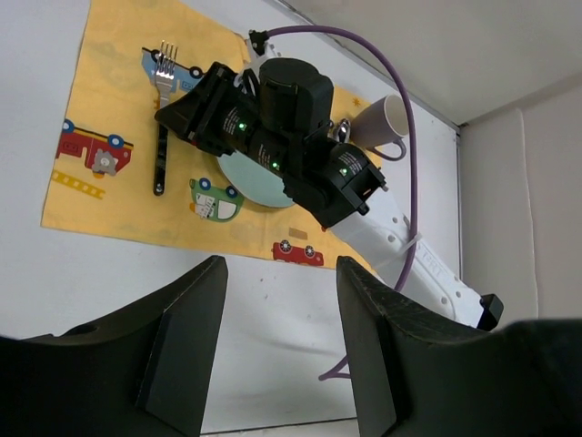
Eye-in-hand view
(1) How much more forward travel do the fingers need to be level with the plate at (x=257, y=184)?
Solution: 31.2 cm
(2) Can you tell me the distance from the gripper's fingers to the cloth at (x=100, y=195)?
Solution: 35.9 cm
(3) Where does the plate sit, left or right, with respect to the gripper?
Solution: left
